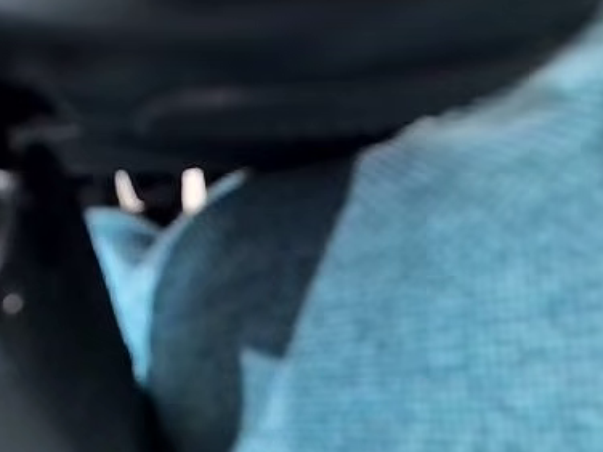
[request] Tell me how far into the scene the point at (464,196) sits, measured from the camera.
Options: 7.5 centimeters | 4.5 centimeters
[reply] 7.5 centimeters
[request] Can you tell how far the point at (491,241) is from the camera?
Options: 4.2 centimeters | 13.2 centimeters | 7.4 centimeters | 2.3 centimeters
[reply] 7.4 centimeters
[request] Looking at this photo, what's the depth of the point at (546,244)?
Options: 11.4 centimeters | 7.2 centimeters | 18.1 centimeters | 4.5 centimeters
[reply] 7.2 centimeters
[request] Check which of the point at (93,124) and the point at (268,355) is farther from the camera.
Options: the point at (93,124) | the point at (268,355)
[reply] the point at (268,355)
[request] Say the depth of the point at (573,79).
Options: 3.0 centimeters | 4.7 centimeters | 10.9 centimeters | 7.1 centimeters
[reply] 7.1 centimeters
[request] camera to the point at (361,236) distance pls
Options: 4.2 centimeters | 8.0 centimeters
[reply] 8.0 centimeters
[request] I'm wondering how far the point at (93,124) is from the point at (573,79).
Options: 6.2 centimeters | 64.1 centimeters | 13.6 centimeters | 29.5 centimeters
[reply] 6.2 centimeters
